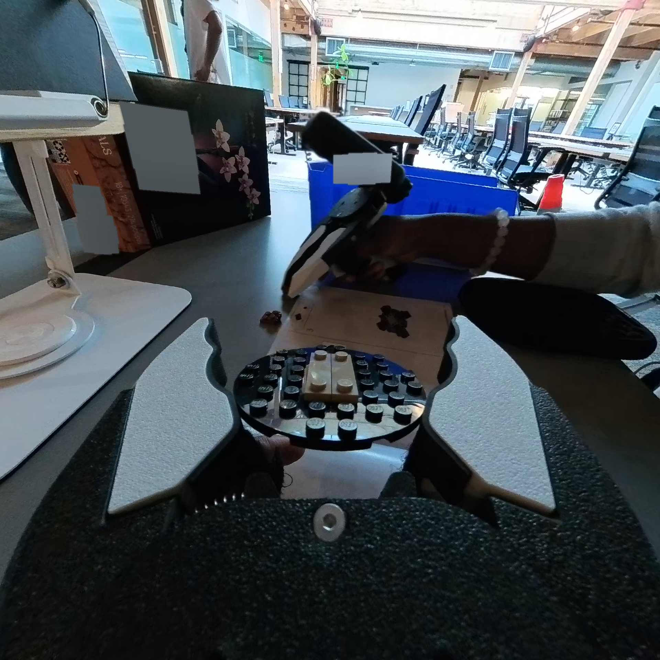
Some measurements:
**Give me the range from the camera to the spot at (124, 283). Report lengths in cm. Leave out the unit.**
31.1

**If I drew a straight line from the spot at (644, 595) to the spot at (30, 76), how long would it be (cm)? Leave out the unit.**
33.6

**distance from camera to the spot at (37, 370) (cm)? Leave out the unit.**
20.6

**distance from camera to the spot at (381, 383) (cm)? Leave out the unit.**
13.2

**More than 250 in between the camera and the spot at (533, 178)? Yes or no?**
No

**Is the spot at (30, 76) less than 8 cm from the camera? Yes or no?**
No

